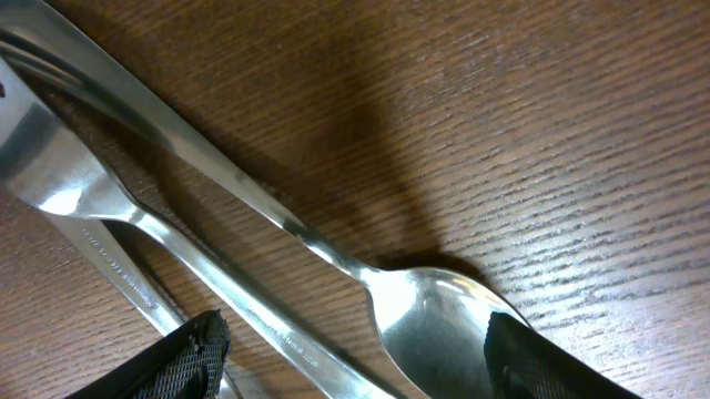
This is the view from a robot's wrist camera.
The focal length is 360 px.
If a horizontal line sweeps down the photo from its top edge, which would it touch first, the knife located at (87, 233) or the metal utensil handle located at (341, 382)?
the knife
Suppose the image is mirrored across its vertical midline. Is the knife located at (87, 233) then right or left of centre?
right
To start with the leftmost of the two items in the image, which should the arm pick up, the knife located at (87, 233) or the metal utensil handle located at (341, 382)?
the knife
